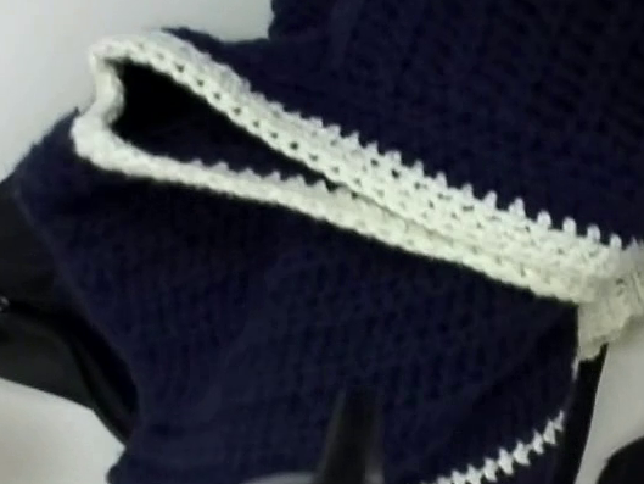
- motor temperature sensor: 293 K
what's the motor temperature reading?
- 293 K
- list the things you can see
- navy knitted item with white edging, black item, pale surface
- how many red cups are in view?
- none
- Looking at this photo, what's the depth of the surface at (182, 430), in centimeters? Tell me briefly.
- About 30.4 cm.
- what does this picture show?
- a close-up of a dark navy knitted or crocheted item with white trim, lying on a pale surface with something black beside it.
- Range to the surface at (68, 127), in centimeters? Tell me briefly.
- 31.1 cm or so.
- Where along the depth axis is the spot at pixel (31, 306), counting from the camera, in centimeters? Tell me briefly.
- Looks like 40.3 cm.
